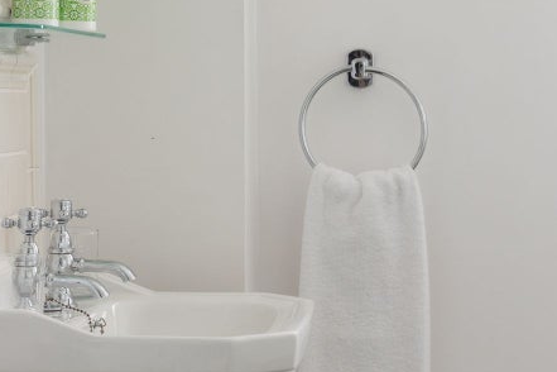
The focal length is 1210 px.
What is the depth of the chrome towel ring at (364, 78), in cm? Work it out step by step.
Edges: (297, 121), (428, 121)
True size: about 23.9 cm
Size in the image = 428 - 297 = 131 px
Distance from the camera = focal length * true size / size in the image = 1210 * 23.9 / 131 = 220.8 cm
